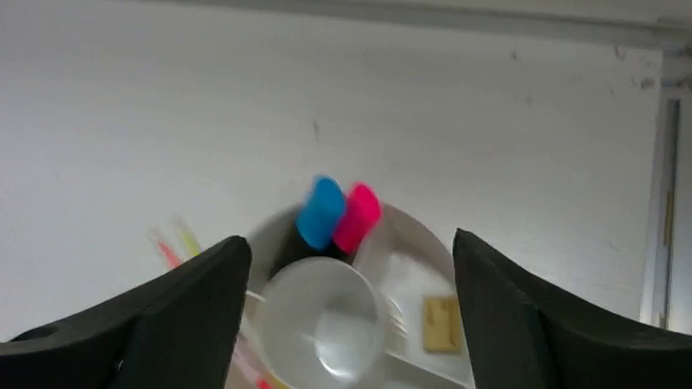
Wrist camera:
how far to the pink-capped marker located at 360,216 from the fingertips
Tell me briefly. Right now, the pink-capped marker located at 360,216 is 0.10 metres from the gripper tips.
